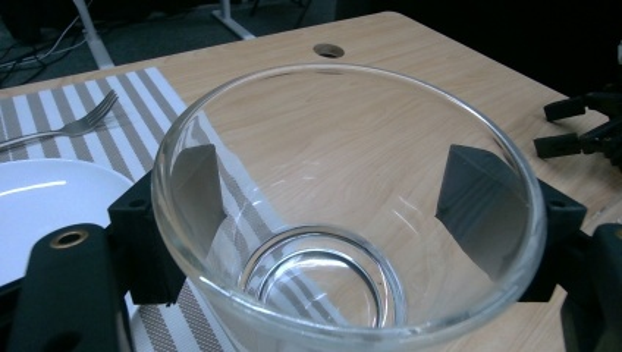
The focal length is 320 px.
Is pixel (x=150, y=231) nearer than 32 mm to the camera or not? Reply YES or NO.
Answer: NO
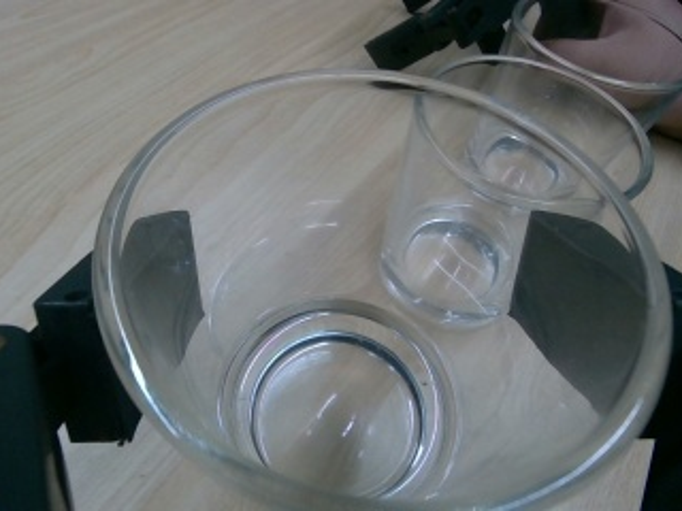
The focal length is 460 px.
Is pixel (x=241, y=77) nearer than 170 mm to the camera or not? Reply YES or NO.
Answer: NO
